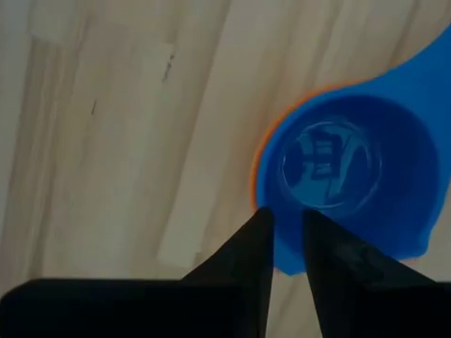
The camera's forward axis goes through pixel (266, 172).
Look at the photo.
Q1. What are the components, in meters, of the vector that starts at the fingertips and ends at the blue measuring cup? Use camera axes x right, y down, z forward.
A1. (0.040, -0.026, 0.058)

